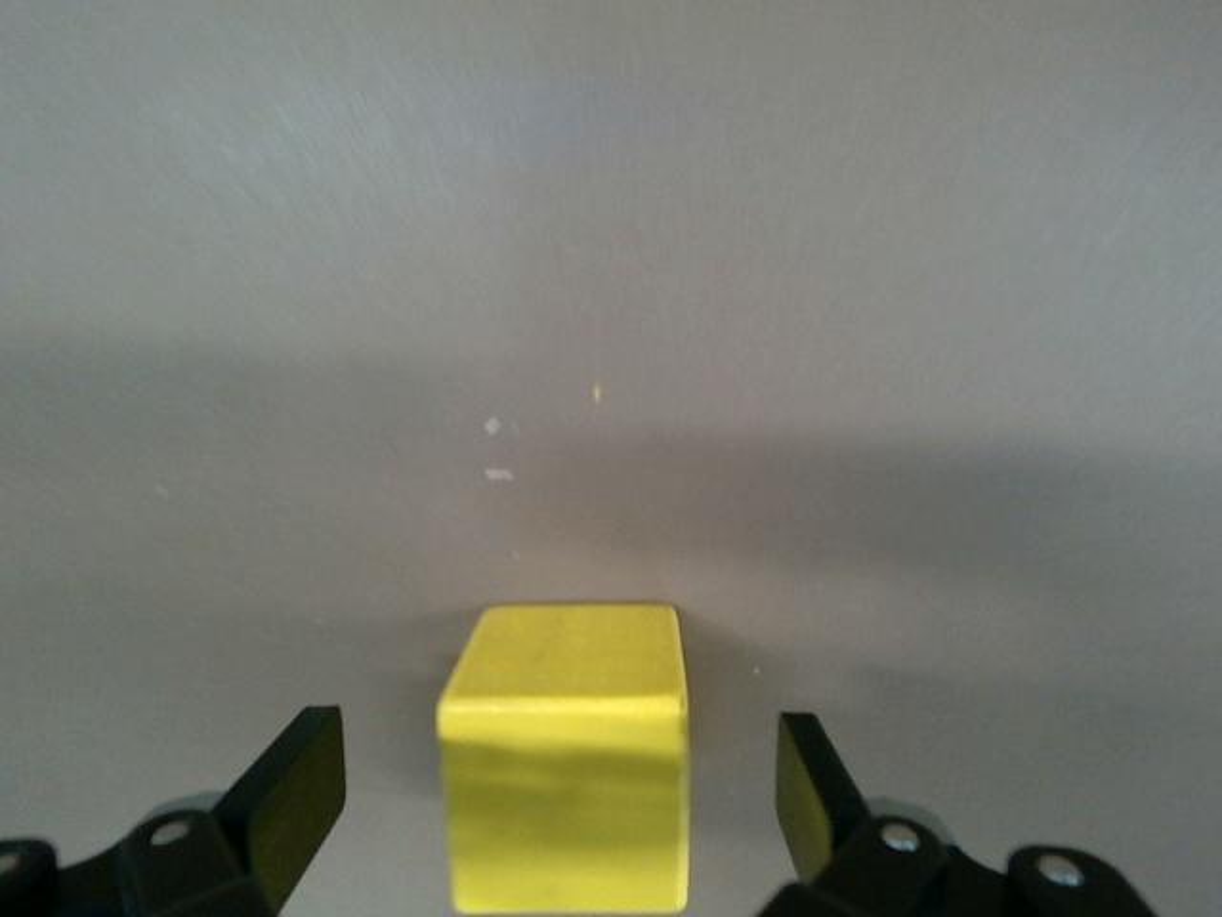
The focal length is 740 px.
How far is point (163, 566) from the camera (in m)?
0.19
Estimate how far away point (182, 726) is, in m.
0.20
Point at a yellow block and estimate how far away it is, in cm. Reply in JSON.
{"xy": [562, 711], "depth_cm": 13.8}
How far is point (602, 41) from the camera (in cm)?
16.5
